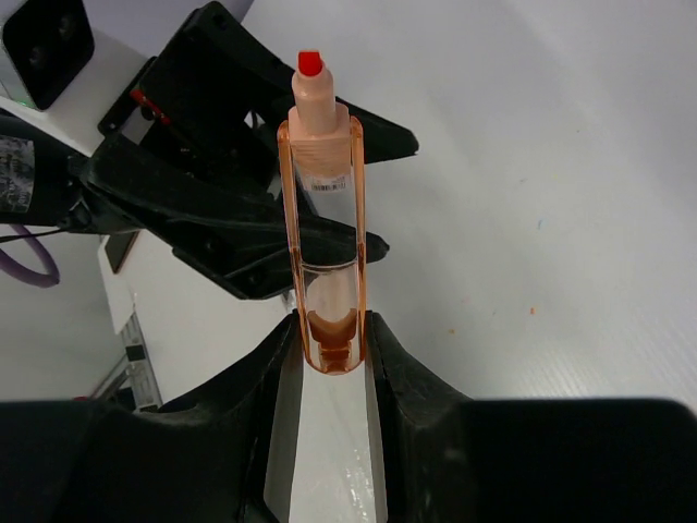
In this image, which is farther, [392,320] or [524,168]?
[392,320]

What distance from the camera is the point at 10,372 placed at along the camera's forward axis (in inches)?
46.58

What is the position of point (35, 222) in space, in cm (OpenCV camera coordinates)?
(-16.8, -2.2, 22.7)

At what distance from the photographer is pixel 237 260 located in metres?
0.211

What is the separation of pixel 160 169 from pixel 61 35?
6.1 cm

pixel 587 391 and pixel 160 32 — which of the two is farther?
pixel 160 32

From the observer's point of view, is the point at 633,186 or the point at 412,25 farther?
the point at 412,25

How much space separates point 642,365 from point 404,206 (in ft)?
0.728

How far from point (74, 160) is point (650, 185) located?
1.115ft

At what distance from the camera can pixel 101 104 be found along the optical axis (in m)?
0.184

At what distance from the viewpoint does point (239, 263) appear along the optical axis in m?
0.211

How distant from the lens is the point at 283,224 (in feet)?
0.605

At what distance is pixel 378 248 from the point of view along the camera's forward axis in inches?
7.42

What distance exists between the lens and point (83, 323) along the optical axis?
1.168 metres

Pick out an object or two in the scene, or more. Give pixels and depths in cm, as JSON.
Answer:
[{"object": "pastel orange pen", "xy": [323, 185], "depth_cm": 13.9}]

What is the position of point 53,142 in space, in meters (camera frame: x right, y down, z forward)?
(-0.150, -0.062, 0.215)

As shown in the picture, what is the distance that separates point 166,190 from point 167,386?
65.1 cm

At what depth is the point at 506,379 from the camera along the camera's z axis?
336 millimetres
